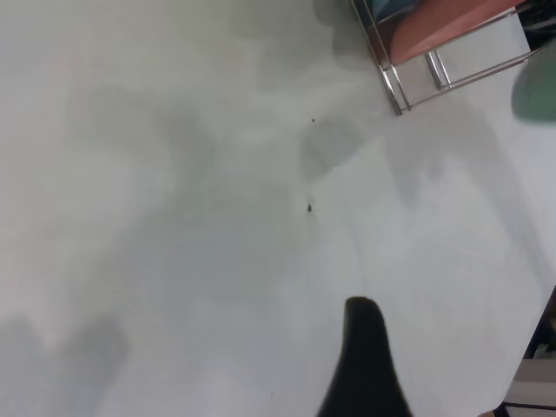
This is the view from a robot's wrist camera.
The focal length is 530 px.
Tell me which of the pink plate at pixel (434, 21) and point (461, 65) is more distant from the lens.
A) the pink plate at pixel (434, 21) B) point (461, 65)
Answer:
B) point (461, 65)
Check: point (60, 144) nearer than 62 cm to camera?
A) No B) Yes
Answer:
B) Yes
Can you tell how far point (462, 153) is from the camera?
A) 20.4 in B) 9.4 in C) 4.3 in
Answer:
A) 20.4 in
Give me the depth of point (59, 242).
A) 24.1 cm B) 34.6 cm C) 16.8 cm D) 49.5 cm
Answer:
A) 24.1 cm
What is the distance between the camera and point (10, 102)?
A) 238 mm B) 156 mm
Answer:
A) 238 mm
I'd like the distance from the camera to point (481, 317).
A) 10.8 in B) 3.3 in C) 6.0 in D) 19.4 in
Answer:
D) 19.4 in
